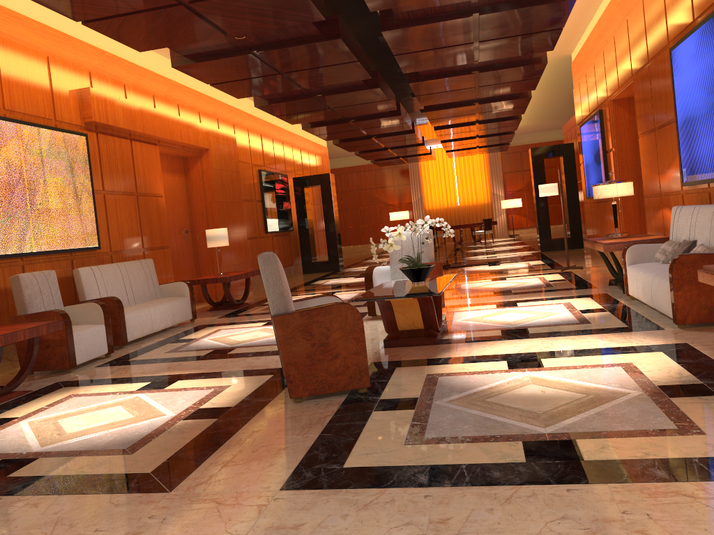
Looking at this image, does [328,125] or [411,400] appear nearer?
[411,400]

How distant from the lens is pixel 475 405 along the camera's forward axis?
348 cm

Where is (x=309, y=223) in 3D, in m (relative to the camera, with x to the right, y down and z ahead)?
(-1.23, -0.50, 15.91)

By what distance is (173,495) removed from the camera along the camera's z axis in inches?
105

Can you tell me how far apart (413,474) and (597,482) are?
733 mm

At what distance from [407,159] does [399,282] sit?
16.8 meters

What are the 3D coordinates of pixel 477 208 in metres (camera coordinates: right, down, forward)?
(5.10, -1.45, 26.19)

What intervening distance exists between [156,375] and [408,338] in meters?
2.16

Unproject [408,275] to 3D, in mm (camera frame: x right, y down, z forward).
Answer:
(466, 298, 5618)

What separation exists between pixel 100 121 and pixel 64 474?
578 centimetres

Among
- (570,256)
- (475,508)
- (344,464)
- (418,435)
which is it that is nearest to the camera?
(475,508)

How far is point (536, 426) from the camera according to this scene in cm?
304

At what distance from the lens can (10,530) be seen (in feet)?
8.19

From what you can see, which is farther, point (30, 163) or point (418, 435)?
point (30, 163)

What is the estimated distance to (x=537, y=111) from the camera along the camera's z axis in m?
20.0

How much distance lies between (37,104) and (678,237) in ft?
22.8

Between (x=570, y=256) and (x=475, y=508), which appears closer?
(x=475, y=508)

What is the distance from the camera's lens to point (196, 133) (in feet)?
34.8

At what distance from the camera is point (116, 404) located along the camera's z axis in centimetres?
438

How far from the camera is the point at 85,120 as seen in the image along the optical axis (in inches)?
305

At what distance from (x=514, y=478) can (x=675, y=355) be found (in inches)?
86.4

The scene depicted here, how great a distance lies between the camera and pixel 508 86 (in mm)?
11013

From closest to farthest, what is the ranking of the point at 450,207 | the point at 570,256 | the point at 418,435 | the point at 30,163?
the point at 418,435
the point at 30,163
the point at 570,256
the point at 450,207
